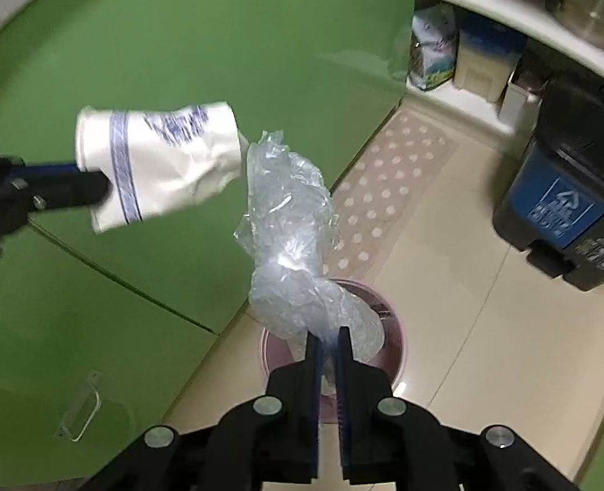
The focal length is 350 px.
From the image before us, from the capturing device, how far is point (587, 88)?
50.7 cm

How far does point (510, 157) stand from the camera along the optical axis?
88.3 cm

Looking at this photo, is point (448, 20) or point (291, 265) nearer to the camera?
point (291, 265)

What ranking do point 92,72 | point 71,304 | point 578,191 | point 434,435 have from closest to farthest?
point 434,435
point 92,72
point 71,304
point 578,191

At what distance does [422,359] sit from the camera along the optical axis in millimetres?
704

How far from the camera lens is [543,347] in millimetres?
660

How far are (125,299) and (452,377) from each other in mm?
657

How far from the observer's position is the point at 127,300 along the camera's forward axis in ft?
1.371

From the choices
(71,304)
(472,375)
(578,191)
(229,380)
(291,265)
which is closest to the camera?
(291,265)

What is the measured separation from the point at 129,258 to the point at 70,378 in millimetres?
189

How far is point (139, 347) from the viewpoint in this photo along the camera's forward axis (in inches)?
19.21

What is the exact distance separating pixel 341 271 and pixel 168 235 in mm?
472

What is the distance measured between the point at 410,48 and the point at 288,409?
0.955 meters

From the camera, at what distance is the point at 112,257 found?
36.1 centimetres

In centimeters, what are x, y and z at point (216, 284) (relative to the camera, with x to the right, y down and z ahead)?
(-15.3, 6.9, 61.3)

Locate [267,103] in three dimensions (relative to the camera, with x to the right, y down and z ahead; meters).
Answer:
(-0.051, -0.200, 0.463)

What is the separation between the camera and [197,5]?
0.271 meters

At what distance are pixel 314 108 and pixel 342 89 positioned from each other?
98mm

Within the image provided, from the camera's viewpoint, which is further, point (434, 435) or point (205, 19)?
point (205, 19)

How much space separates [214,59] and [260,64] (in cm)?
8.4

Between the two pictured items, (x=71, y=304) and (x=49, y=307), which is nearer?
(x=49, y=307)

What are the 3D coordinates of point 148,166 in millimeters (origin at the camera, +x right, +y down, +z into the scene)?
(-77, -39, 160)

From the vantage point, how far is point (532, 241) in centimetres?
70.0
